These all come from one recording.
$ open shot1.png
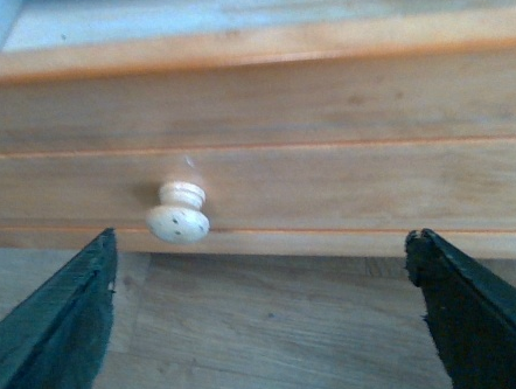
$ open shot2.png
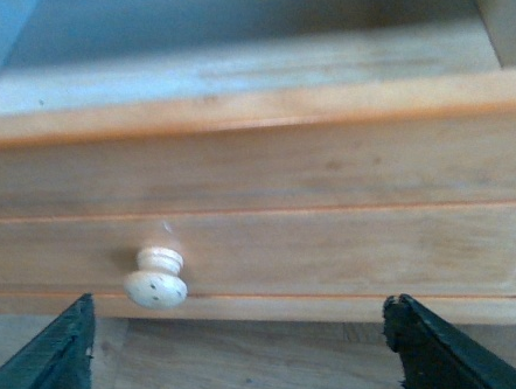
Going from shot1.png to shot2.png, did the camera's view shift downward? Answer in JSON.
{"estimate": "no"}
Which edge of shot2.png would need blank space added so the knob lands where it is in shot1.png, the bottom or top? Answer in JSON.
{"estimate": "bottom"}
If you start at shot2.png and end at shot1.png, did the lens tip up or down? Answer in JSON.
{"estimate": "down"}
